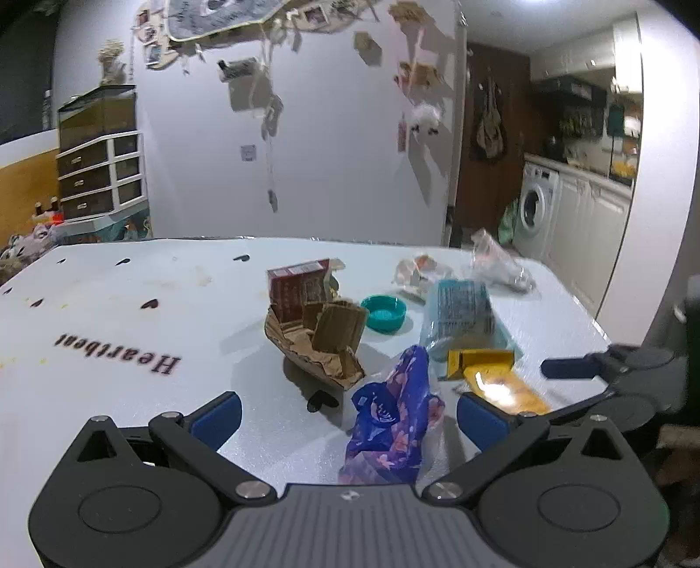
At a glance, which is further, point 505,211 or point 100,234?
point 505,211

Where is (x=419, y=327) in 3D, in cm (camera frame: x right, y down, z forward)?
(7.7, 0.8, 35.9)

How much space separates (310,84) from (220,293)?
2.730 feet

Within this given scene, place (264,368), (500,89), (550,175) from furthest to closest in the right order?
(500,89) > (550,175) > (264,368)

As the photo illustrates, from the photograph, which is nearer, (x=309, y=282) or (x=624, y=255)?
(x=309, y=282)

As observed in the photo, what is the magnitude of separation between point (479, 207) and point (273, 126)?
258.3 cm

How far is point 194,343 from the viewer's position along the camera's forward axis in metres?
0.326

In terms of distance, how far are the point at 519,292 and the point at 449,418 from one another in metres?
0.280

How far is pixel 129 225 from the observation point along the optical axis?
1.017 metres

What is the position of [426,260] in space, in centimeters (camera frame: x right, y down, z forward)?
(9.9, -7.6, 40.8)

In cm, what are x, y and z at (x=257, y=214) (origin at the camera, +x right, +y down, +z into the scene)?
(-33.1, -38.2, 110.9)

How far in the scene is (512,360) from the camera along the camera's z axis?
256mm

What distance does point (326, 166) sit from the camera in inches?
39.04

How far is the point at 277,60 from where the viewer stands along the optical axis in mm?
796

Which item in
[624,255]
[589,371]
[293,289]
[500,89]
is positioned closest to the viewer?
[589,371]

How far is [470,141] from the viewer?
102.89 inches

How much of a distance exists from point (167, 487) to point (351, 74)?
110.0 centimetres

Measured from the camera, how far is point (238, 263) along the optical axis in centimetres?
49.8

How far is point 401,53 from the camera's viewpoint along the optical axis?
75.1cm

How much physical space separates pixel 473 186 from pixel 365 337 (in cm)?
306.3

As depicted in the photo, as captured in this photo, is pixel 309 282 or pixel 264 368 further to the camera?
pixel 309 282

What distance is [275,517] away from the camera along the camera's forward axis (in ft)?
0.173

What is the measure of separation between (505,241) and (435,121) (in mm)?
2463
